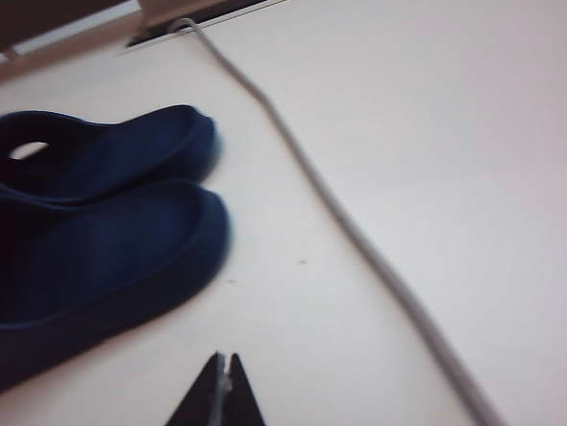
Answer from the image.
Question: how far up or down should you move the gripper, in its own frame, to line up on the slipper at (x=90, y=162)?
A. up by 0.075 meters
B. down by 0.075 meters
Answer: B

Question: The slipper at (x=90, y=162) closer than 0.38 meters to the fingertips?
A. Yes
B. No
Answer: A

